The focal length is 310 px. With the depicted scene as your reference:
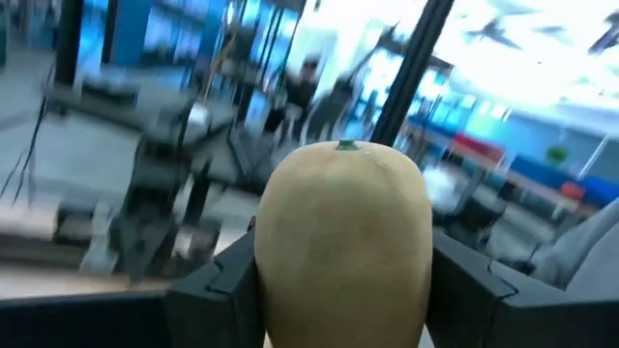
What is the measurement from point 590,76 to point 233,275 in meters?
4.88

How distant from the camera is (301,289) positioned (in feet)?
0.23

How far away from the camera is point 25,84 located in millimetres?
3477

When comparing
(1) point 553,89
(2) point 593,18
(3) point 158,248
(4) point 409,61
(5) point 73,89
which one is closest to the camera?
(3) point 158,248

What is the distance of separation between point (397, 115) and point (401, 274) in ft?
1.70

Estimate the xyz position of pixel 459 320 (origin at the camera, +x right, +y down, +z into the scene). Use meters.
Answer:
(0.036, 0.034, 0.074)

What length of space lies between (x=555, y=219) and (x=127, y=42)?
12.523 ft

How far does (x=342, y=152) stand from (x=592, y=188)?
3060mm

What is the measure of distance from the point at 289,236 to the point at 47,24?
5.94m

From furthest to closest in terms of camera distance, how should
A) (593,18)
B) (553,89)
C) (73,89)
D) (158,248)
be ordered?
(553,89)
(593,18)
(73,89)
(158,248)

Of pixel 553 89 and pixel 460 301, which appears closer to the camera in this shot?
pixel 460 301

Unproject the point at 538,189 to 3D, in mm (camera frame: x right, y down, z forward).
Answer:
(1900, 107, 2601)

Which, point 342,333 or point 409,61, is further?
point 409,61

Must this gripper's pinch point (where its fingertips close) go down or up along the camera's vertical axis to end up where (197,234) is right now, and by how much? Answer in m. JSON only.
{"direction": "down", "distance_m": 0.057}

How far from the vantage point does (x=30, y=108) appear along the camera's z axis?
9.823 ft

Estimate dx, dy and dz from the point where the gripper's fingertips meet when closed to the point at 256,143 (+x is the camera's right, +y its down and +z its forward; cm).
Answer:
(-22.1, -14.8, 108.9)

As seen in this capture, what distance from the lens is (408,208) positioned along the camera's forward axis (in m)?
0.07

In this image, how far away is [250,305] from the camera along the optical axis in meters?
0.07

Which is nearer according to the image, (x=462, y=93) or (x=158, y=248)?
(x=158, y=248)

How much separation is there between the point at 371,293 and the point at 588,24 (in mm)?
4766

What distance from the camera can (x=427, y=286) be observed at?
74mm

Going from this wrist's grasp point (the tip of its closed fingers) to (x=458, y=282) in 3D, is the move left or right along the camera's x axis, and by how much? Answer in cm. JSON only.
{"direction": "right", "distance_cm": 2.5}

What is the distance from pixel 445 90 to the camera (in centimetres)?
417.0

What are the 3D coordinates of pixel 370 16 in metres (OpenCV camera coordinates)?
(0.710, -1.931, 3.747)

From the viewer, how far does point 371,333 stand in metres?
0.07

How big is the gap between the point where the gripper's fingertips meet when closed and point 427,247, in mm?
40

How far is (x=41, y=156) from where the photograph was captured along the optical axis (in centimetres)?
242.7
